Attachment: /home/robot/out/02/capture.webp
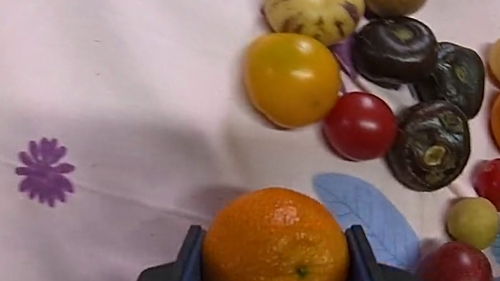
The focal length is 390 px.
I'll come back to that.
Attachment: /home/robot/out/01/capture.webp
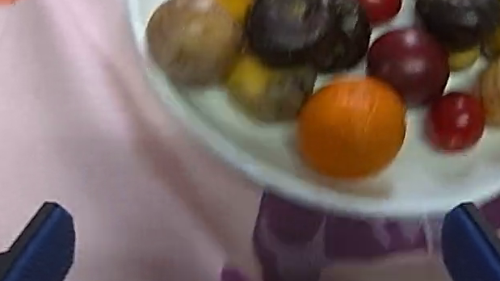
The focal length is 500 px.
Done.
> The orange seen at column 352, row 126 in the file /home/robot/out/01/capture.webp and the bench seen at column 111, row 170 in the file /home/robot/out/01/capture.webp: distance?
Close to 0.113 meters.
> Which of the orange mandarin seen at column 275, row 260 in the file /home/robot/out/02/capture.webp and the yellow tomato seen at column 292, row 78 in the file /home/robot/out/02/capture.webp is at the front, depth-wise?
The orange mandarin is the nearer one.
